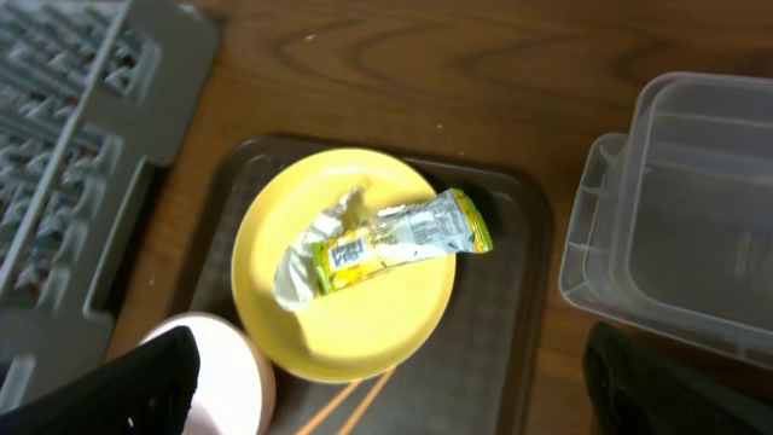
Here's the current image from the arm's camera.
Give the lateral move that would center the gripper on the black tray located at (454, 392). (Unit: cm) right 5.2 centimeters
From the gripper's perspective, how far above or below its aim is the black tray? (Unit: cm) down 16.7 centimeters
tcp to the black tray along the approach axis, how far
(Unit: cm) ~13.7 centimeters
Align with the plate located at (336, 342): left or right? left
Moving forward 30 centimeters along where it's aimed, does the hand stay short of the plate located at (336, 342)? no
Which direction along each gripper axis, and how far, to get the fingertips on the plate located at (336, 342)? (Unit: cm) left 3.8 centimeters; down 15.2 centimeters; forward 17.2 centimeters
